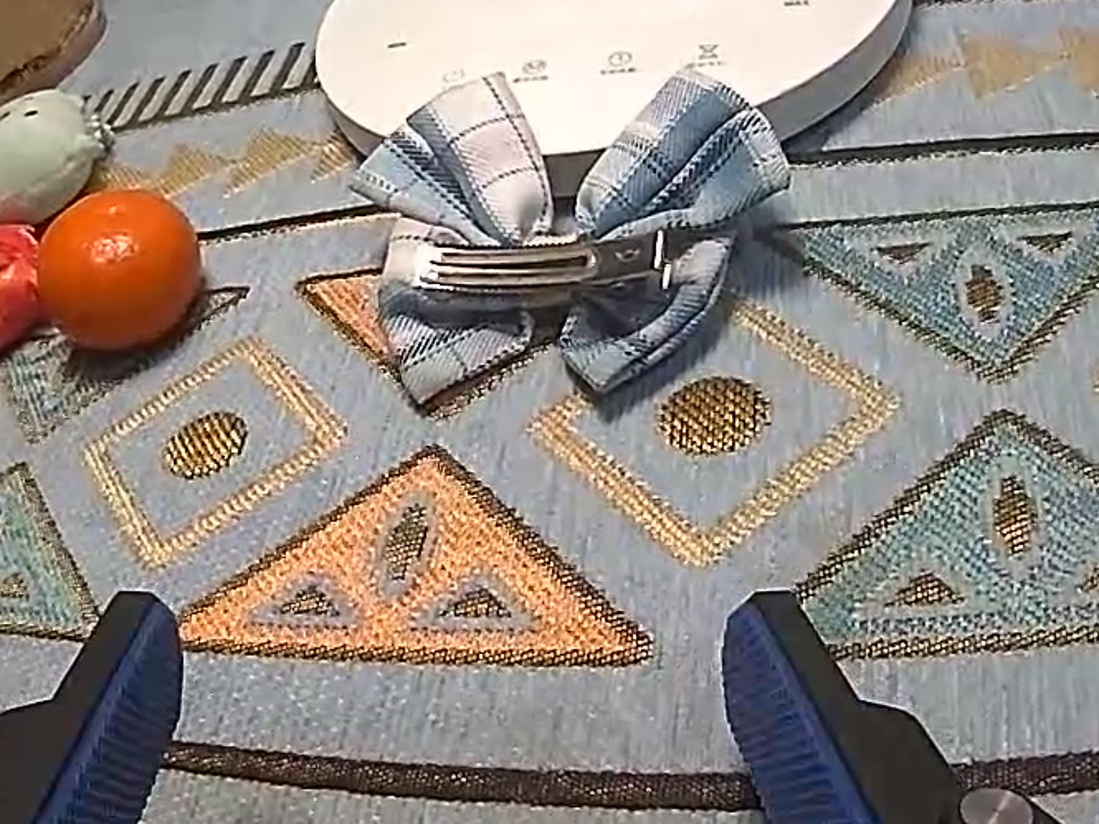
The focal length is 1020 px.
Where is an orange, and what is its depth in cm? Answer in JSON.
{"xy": [116, 261], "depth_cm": 21.2}
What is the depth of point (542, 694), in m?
0.145
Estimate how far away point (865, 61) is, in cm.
20.0
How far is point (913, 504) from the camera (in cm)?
14.5
